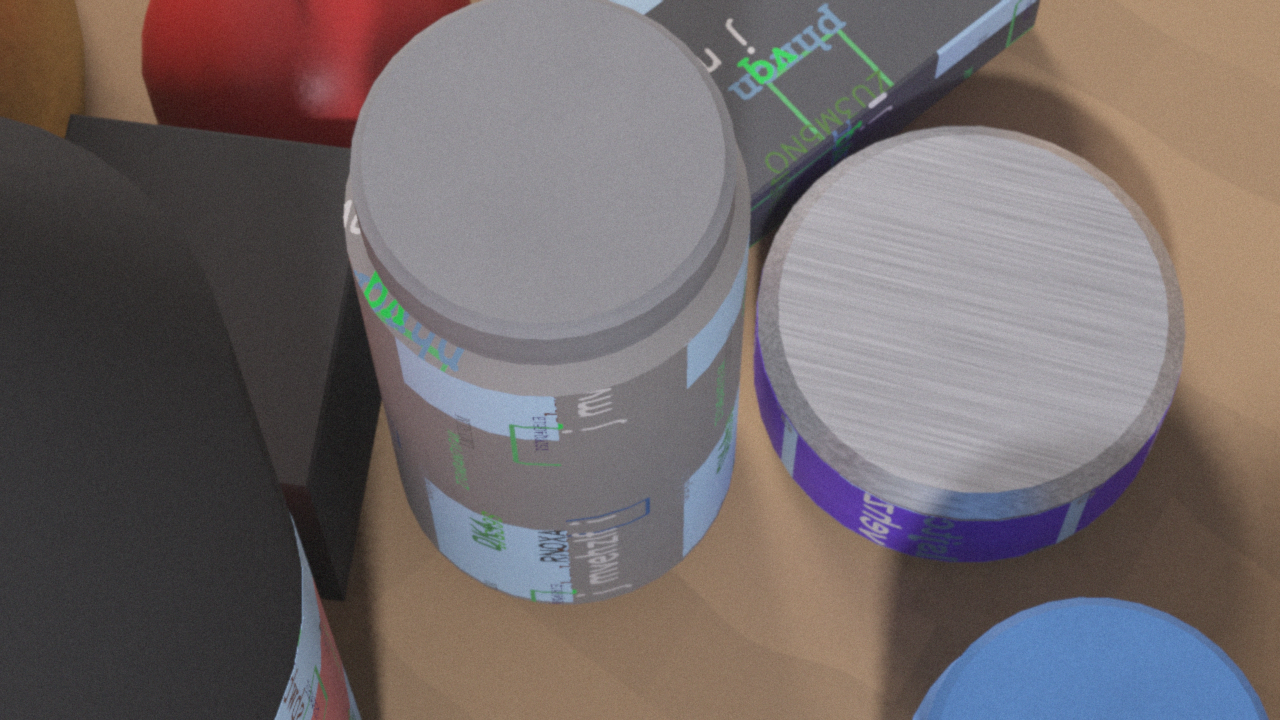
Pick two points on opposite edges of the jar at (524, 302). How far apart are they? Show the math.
Real span ≈ 6.6 cm
Edge pixels: (360, 302), (744, 302)
Apparent span = 744 − 360 = 384 px
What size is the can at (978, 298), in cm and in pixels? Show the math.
Real span ≈ 8.8 cm
Edge pixels: (895, 550), (1033, 137)
Apparent span = √((1033 − 895)² + (550 − 137)²) = 435 px
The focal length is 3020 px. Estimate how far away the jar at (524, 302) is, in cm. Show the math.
Depth = focal length × real span / apparent span = 3020 × 6.6 / 384 = 51.9 cm
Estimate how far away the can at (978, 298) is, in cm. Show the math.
Depth = focal length × real span / apparent span = 3020 × 8.8 / 435 = 61.1 cm
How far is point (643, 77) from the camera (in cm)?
49.9
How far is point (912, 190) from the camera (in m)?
0.61
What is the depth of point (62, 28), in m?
0.62
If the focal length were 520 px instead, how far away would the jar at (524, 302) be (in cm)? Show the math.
Depth = focal length × real span / apparent span = 520 × 6.6 / 384 = 8.9 cm
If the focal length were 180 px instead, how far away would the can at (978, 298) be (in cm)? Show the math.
Depth = focal length × real span / apparent span = 180 × 8.8 / 435 = 3.6 cm
